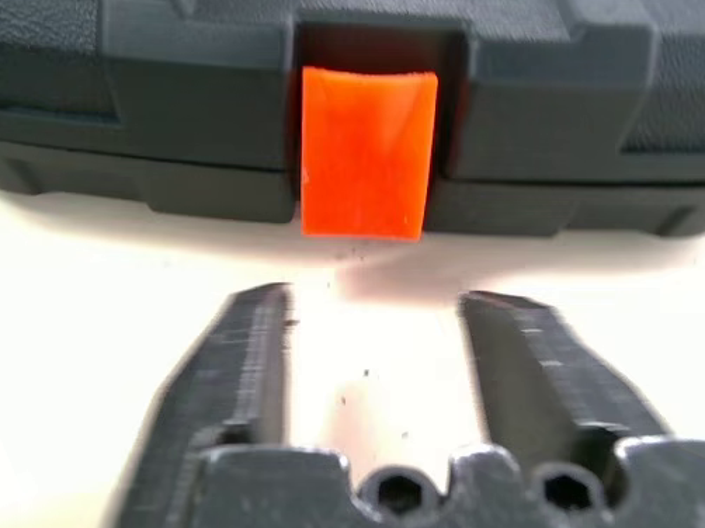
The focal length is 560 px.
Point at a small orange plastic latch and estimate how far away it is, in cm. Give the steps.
Pixel: (365, 122)
Opposite edges: (362, 236), (370, 76)
Size in pixels = sqrt((370 - 362)^2 + (236 - 76)^2) = 160 px
Real size ≈ 3.4 cm
Distance from the camera = focal length * real size / size in pixels = 560 * 3.4 / 160 = 11.9 cm
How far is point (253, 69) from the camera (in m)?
0.113
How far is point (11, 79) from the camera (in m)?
0.122
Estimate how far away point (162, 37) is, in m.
0.113
